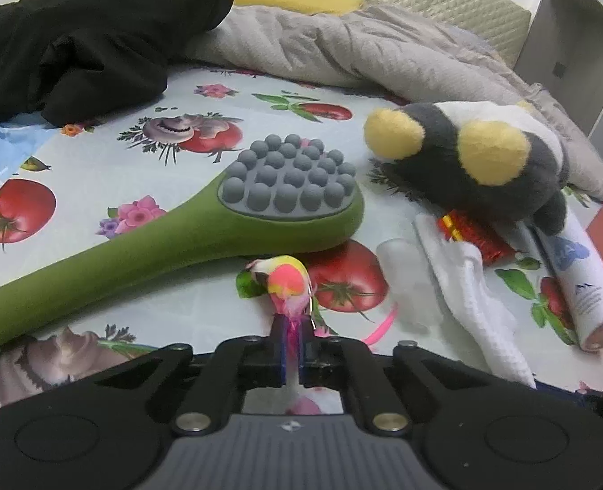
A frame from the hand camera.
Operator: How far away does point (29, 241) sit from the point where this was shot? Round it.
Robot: 17 cm
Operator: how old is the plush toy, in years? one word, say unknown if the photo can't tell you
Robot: Unknown
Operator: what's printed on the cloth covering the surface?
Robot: tomatoes, mushrooms, flowers and leaves
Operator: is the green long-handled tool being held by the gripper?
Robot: No, it's lying on the printed cloth.
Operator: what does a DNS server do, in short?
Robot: turns domain names into IP addresses
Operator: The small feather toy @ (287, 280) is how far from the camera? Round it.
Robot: 16 cm
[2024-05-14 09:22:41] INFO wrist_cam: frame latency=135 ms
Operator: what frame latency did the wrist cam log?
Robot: 135 ms
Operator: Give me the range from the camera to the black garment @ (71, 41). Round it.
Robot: 24 cm
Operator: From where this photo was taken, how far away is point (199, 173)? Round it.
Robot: 27 cm
